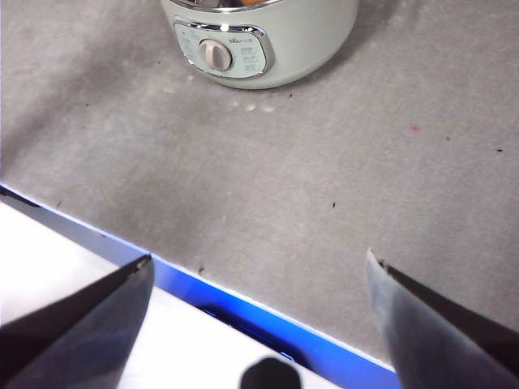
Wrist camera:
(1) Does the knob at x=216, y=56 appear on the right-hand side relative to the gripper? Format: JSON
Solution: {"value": false}
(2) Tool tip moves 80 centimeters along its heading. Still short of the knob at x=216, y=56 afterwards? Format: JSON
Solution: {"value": false}
